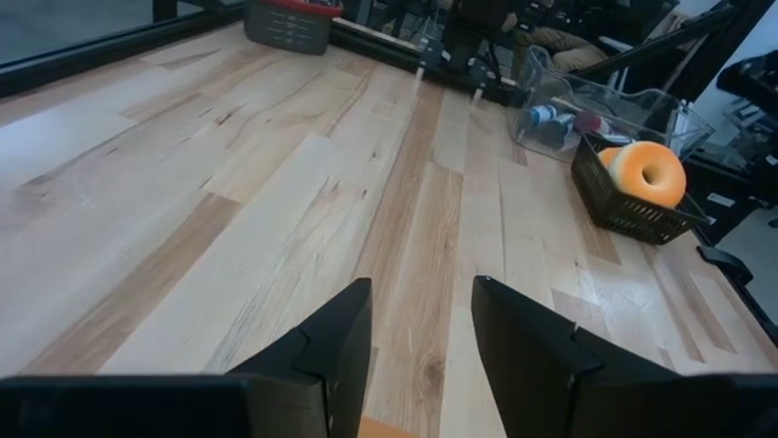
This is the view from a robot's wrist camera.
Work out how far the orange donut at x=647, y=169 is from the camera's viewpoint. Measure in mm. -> 427
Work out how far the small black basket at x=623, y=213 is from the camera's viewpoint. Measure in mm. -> 429
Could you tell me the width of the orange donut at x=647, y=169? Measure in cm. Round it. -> 8
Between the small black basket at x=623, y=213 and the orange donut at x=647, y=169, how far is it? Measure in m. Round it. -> 0.05
